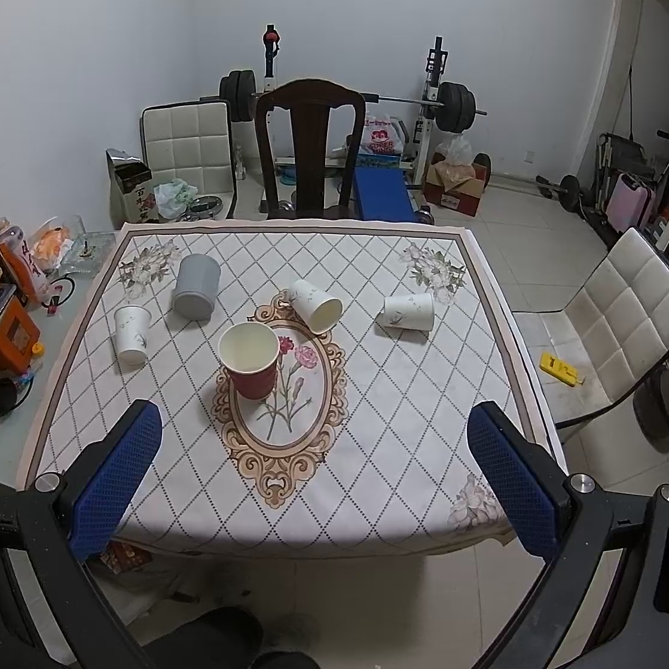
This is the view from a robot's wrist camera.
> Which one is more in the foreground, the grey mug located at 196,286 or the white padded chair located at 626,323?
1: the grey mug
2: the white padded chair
1
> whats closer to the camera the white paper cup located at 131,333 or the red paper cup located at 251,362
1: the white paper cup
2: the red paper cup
2
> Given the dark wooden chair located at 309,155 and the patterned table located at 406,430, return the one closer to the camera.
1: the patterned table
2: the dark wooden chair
1
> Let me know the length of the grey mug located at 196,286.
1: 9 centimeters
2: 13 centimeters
2
